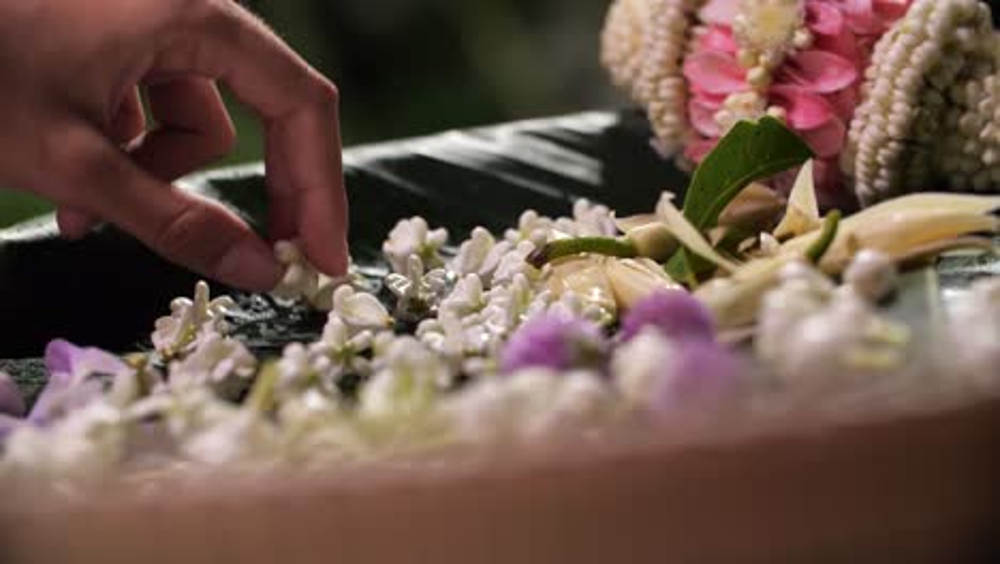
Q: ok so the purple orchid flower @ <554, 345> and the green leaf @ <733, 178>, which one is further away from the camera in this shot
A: the green leaf
